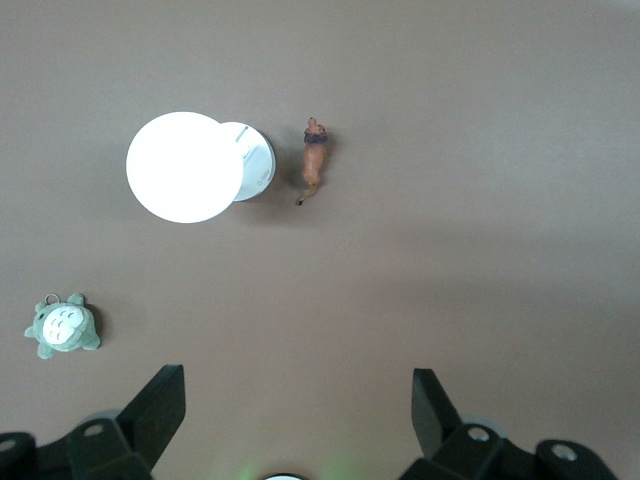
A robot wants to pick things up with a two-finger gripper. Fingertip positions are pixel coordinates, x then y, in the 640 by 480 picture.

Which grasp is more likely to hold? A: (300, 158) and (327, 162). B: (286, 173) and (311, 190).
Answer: A

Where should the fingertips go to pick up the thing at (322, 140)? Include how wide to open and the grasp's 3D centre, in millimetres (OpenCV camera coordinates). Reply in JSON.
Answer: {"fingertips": [[297, 151], [332, 154]], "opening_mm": 51, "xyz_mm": [-12, -134, 572]}

